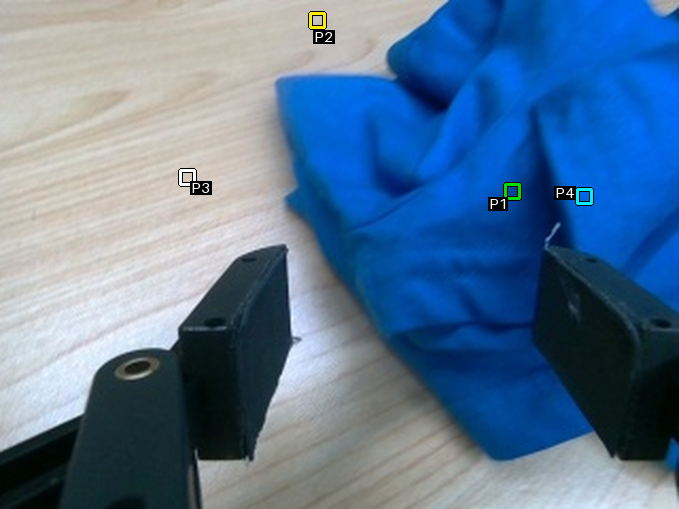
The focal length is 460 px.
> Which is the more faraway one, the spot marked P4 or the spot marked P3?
The spot marked P3
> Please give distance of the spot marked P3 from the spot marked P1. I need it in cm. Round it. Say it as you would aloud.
Eleven centimetres
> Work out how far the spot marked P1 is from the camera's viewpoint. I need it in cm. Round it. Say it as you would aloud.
Eleven centimetres
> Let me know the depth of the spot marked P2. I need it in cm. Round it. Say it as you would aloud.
Twenty-three centimetres
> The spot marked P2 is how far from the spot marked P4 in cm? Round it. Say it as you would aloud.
Eighteen centimetres
